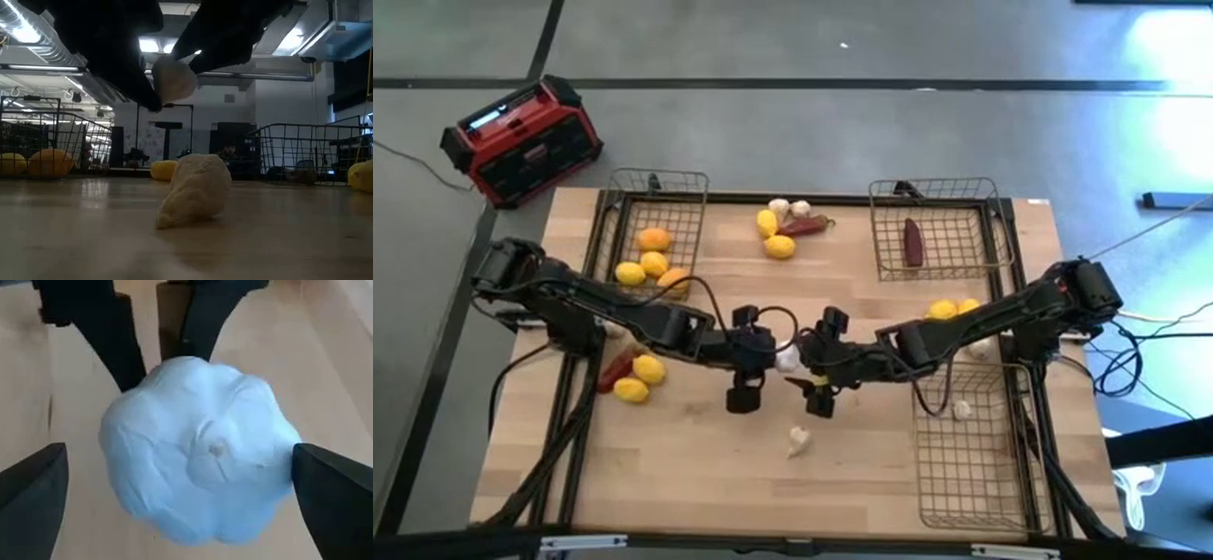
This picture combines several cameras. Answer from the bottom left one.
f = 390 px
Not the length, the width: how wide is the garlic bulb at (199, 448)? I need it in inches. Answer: 2.1 in, roughly.
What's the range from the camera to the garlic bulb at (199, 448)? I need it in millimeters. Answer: Maybe 105 mm.
